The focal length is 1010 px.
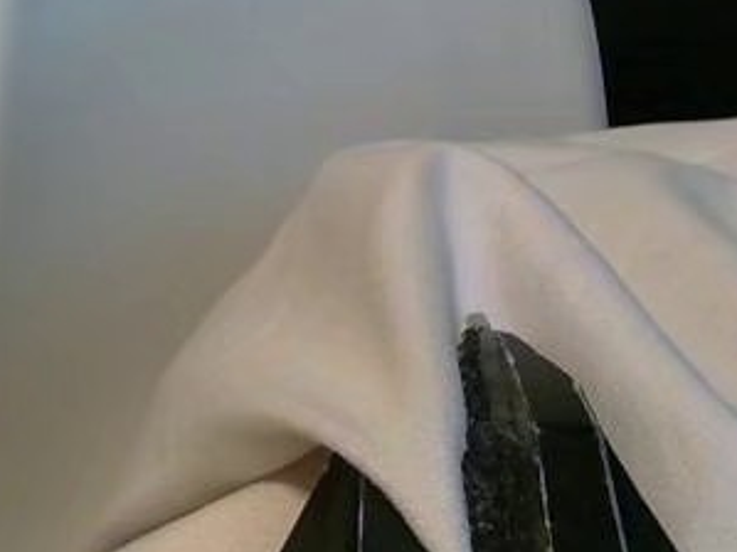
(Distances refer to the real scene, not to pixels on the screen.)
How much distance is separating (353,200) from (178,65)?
0.28 m

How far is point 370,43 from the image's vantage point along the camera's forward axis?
0.43 m

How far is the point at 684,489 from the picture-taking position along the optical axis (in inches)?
3.56

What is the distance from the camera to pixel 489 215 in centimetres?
11.8

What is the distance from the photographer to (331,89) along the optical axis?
433 millimetres

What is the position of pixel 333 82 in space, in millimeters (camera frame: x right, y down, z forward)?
(-15, -85, 432)

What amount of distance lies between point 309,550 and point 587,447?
0.079ft

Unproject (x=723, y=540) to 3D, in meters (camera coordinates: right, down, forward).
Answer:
(0.029, 0.022, 0.087)

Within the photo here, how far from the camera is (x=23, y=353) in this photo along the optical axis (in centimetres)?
37.4

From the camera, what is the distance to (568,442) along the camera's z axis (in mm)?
84

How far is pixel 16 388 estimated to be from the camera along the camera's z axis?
37.6 centimetres

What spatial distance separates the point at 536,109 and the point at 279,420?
402 millimetres

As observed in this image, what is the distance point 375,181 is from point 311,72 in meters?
0.31

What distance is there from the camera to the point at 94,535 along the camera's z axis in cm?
12.5

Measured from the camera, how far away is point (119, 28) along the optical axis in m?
0.37

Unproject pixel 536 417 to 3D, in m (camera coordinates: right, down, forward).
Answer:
(0.014, 0.012, 0.087)

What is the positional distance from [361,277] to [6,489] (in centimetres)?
31.7
